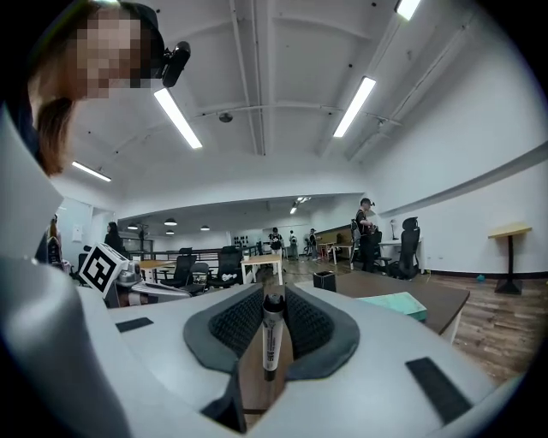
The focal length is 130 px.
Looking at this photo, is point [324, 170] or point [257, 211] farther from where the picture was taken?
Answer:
point [257, 211]
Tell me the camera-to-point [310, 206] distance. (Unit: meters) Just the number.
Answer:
5.69
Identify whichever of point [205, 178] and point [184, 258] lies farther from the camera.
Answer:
point [205, 178]
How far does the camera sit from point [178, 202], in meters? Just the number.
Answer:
3.01
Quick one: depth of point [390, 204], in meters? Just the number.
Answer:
2.51
